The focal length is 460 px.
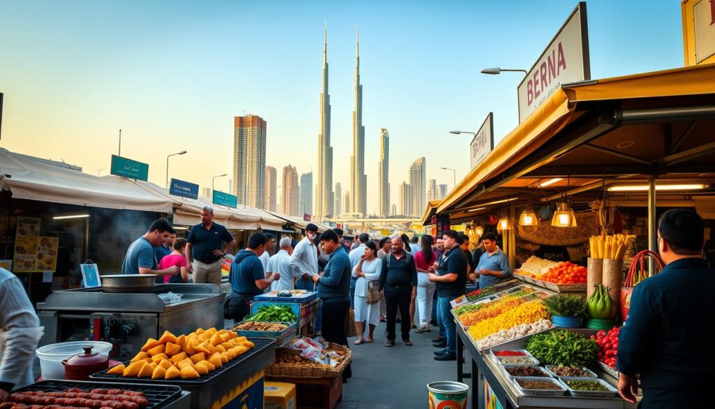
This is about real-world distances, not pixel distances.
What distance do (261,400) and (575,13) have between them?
403cm

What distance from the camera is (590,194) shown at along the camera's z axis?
8766 mm

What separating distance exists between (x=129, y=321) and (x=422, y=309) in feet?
24.7

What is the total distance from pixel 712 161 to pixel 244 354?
4571 mm

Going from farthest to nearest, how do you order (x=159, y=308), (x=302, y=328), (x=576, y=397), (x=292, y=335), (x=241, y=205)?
(x=241, y=205) > (x=302, y=328) > (x=292, y=335) > (x=159, y=308) > (x=576, y=397)

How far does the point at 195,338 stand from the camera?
358 centimetres

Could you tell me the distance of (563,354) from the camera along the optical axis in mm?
3592

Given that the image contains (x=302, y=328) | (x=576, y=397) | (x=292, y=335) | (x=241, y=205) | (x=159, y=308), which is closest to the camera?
(x=576, y=397)

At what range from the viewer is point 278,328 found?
4.73m

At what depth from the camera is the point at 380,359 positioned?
771cm

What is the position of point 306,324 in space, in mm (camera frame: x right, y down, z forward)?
(-699, 1637, 6332)

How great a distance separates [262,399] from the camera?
384 cm

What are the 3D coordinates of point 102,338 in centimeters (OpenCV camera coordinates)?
(-215, 112, 391)

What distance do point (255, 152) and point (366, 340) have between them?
184 feet

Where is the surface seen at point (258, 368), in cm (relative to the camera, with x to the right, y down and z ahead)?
(-78, 130, 368)

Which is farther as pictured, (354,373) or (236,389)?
(354,373)

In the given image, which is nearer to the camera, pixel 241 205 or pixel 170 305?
pixel 170 305

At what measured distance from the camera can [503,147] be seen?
325cm

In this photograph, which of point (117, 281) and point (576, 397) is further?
point (117, 281)

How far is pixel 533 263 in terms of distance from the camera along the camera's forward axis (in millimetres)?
7867

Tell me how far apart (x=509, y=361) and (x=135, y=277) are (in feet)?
10.9

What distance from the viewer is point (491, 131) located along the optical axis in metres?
7.05

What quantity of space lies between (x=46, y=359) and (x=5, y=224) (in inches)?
272
